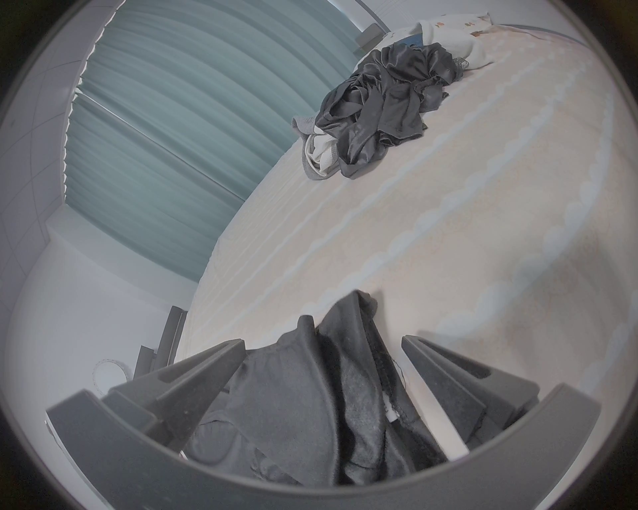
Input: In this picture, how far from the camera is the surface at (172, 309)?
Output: 1762mm
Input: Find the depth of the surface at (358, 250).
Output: 169mm
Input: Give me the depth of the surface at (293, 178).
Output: 480mm
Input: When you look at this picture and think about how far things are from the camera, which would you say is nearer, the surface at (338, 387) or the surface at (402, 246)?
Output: the surface at (338, 387)
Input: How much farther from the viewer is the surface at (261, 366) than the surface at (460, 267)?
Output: 85mm
